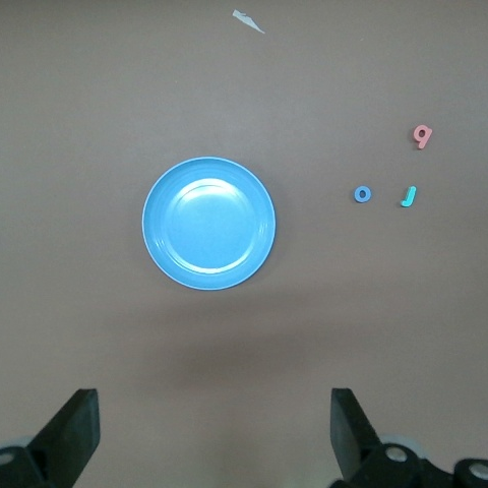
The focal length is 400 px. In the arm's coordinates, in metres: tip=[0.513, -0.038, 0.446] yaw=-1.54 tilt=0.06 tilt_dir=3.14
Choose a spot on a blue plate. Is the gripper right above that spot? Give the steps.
Blue plate: pixel (209, 221)
Where the gripper would land: (235, 246)
Error right in the picture ≈ -0.038 m
Error up in the picture ≈ 0.039 m
Picture right, in the arm's axes = (cos(yaw), sin(yaw)) = (cos(-1.54), sin(-1.54)) = (0.031, -1.000)
Picture up, in the arm's axes = (-sin(yaw), cos(yaw)) = (1.000, 0.031)
Move = error right × picture right + error up × picture up = -0.038 × (0.031, -1.000) + 0.039 × (1.000, 0.031) = (0.038, 0.039) m
Goal = tip + move = (0.513, -0.038) + (0.038, 0.039) = (0.551, 0.001) m
Distance to move = √(0.038² + 0.039²) = 0.054 m
Lined up (within 0.02 m)? 0.054 ≥ 0.02, so no
